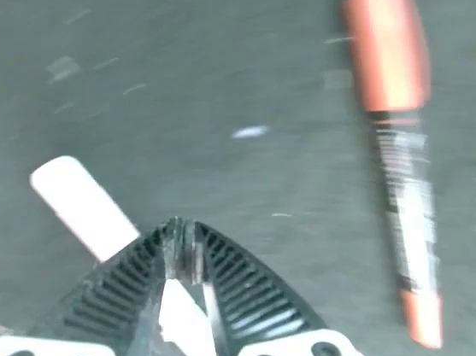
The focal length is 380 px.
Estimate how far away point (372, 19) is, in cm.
13.5
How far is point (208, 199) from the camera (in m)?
0.150
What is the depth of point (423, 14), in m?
0.139
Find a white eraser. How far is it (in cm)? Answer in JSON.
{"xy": [80, 202], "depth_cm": 14.4}
